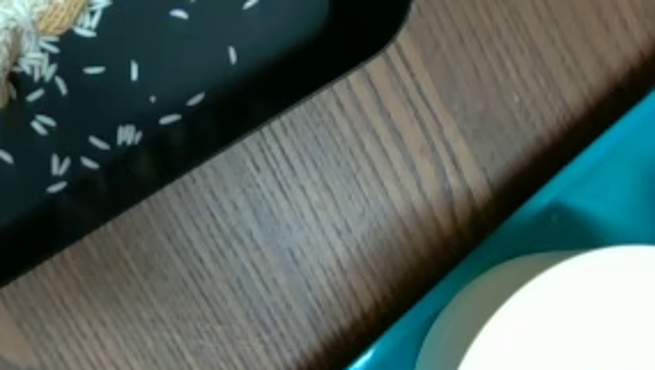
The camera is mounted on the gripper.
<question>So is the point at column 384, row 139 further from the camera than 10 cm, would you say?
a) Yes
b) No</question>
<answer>a)</answer>
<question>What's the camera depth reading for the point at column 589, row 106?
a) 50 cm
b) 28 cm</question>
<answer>b)</answer>
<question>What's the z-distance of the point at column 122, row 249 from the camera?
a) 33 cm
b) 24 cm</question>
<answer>b)</answer>
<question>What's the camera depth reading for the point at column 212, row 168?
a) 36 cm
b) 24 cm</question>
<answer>b)</answer>
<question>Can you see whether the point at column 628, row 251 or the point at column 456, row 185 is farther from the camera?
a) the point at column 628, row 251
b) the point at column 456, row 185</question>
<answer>b)</answer>
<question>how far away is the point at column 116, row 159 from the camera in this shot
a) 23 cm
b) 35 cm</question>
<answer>a)</answer>
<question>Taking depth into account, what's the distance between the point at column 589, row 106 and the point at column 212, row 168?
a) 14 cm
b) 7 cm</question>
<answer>a)</answer>
